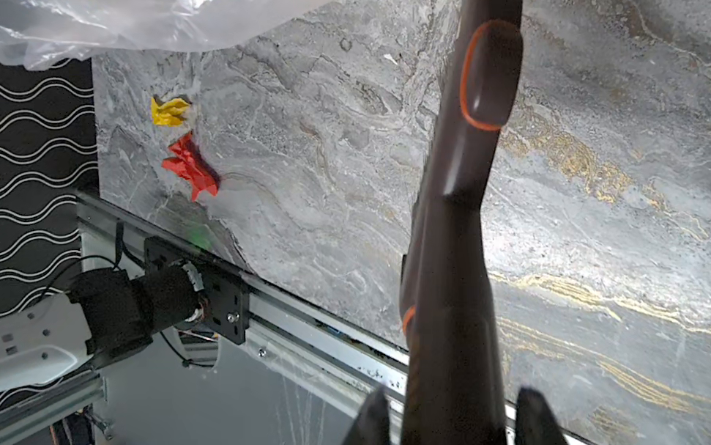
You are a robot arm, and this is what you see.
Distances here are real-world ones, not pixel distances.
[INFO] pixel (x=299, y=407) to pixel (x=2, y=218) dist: 50.7 centimeters
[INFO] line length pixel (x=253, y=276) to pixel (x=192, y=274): 9.0 centimeters
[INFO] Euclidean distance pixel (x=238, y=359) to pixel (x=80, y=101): 45.1 centimeters
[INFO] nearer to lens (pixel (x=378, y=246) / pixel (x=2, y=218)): pixel (x=378, y=246)
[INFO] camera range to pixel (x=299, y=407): 58.4 centimeters
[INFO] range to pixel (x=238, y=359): 64.4 centimeters
